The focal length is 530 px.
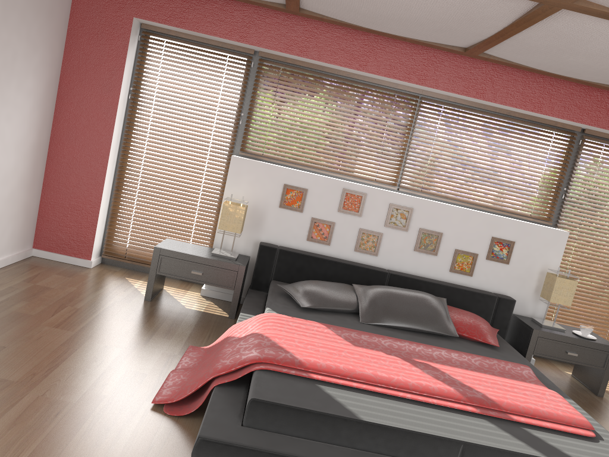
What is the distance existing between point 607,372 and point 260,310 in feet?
9.12

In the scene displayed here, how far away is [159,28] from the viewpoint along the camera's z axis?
14.4 feet

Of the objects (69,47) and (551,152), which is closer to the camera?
(69,47)

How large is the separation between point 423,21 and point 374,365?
216cm

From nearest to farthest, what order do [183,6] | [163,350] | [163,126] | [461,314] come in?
[163,350] → [461,314] → [183,6] → [163,126]

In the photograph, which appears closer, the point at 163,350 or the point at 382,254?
the point at 163,350

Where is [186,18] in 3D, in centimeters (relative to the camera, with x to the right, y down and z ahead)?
(-95, -169, 425)

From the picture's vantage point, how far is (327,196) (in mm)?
4363

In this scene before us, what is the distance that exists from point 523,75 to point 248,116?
91.2 inches

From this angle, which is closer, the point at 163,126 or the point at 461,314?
the point at 461,314

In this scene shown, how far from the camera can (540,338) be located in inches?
161

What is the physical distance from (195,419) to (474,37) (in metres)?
2.98

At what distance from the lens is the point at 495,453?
2224 mm

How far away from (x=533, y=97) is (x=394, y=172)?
1.29 metres

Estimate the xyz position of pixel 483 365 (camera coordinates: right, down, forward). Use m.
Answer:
(1.09, 0.83, 3.19)

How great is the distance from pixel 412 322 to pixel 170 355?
1624mm

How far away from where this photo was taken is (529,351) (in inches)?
162

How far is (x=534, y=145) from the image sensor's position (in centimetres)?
462

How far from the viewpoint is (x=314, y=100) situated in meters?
4.59

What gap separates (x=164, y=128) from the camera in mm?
4528

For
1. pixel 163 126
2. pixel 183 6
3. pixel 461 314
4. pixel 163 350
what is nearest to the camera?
pixel 163 350

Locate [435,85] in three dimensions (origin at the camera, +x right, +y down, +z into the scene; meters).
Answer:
(1.08, -1.18, 4.35)

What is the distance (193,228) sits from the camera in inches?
186
